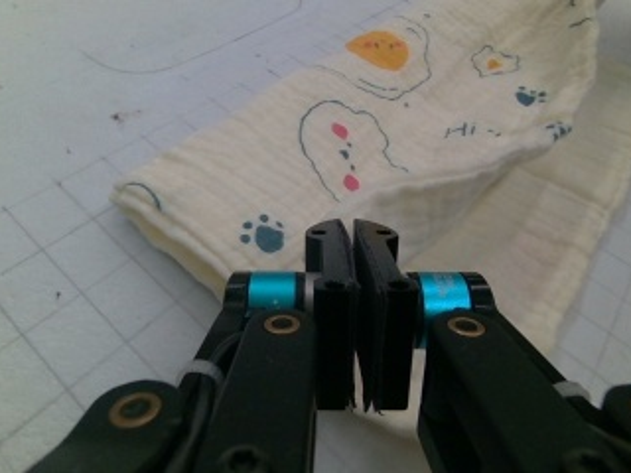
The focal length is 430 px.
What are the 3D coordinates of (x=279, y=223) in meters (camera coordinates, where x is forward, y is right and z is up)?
(0.154, -0.013, 0.005)

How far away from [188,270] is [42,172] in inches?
3.08

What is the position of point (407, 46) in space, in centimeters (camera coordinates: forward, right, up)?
(23.6, 5.0, 10.5)

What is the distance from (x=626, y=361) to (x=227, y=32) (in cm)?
24.3

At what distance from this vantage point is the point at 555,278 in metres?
0.17

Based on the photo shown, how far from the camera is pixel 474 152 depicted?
0.19 metres

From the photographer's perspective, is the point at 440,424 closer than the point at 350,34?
Yes

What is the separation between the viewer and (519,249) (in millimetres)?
177

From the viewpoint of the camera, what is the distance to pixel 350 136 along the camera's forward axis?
19.0cm

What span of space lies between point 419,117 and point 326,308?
15.5cm

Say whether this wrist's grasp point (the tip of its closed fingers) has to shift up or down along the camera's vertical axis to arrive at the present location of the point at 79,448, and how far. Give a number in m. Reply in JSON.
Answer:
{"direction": "down", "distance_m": 0.017}

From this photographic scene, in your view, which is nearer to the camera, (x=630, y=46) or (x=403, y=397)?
(x=403, y=397)

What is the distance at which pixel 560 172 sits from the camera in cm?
21.1

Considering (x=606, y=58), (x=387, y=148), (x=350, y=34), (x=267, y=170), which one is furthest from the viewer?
(x=606, y=58)

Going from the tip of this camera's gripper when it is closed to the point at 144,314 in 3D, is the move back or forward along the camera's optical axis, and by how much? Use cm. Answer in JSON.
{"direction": "forward", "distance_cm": 2.3}

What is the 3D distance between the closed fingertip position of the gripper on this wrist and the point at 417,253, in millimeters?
61

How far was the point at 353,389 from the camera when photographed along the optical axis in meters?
0.08

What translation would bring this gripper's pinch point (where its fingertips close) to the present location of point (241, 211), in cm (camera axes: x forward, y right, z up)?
(3.9, -3.4, 1.6)

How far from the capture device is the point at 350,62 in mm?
218

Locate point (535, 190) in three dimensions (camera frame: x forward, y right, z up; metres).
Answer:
(0.200, 0.102, 0.022)

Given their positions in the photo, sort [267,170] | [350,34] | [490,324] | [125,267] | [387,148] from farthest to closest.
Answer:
[350,34] > [387,148] > [267,170] > [125,267] > [490,324]

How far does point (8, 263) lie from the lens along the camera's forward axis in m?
0.14

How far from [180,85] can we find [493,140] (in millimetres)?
152

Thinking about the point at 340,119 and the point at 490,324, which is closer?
the point at 490,324

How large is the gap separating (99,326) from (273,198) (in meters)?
0.07

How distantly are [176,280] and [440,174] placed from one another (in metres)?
0.11

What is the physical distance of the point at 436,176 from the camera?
0.17 m
